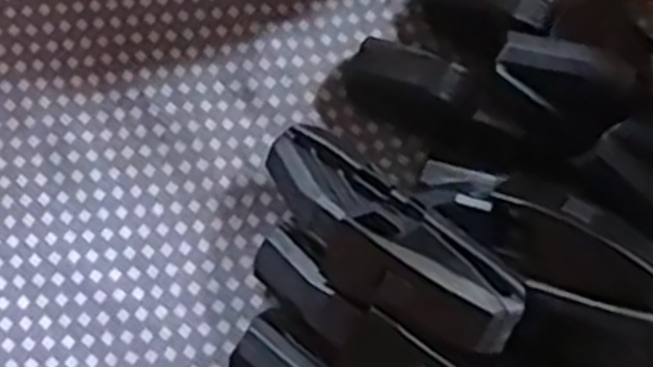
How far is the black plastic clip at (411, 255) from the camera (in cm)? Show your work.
Endpoints: (265, 161), (510, 338)
Physical size: about 7.2 cm
Size in the image = sqrt((510 - 265)^2 + (338 - 161)^2) = 302 px
Focal length: about 950 px
Distance from the camera = focal length * physical size / size in the image = 950 * 7.2 / 302 = 22.6 cm
